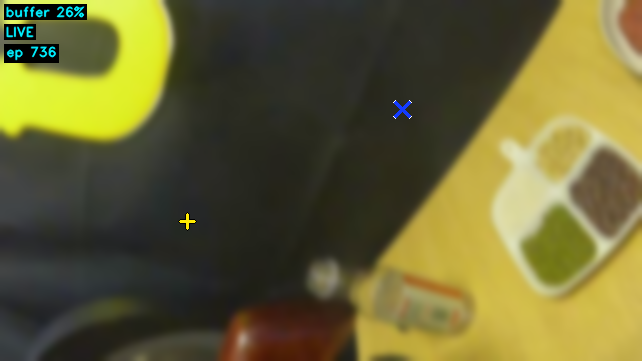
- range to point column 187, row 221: 643 millimeters
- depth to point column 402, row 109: 561 millimeters
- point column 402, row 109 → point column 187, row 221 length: 412 millimeters
